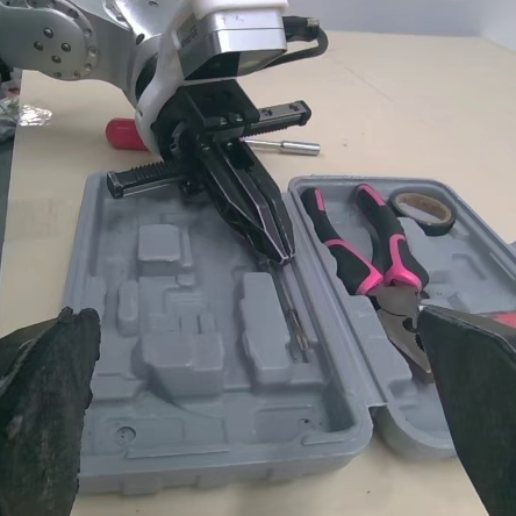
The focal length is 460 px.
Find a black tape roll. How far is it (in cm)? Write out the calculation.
Pixel: (406, 201)
Edge pixels: (391, 196), (451, 226)
Size in the image = sqrt((451 - 391)^2 + (226 - 196)^2) = 67 px
Real size ≈ 4.3 cm
Depth = focal length * real size / size in the image = 460 * 4.3 / 67 = 29.5 cm
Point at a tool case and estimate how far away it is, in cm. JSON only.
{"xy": [207, 402], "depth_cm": 17.8}
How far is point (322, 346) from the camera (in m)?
0.20
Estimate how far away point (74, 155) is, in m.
0.34
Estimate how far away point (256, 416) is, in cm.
17.6
